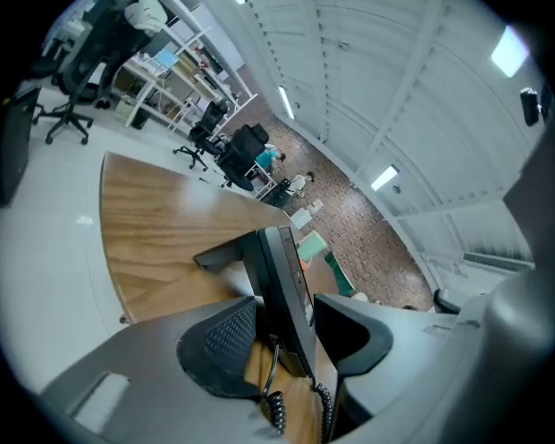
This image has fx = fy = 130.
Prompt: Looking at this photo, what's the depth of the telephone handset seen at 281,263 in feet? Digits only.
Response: 0.4

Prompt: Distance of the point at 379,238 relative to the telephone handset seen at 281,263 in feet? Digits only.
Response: 12.8

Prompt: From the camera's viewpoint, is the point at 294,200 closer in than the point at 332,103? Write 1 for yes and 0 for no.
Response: 0

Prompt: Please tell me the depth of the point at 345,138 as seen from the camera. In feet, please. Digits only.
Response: 9.0

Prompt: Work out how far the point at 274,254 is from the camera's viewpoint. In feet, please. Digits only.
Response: 0.4

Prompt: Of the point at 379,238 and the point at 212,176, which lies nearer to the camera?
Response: point at 212,176

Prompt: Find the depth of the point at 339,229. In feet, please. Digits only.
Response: 10.9

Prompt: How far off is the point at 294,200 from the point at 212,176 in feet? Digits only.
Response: 7.2

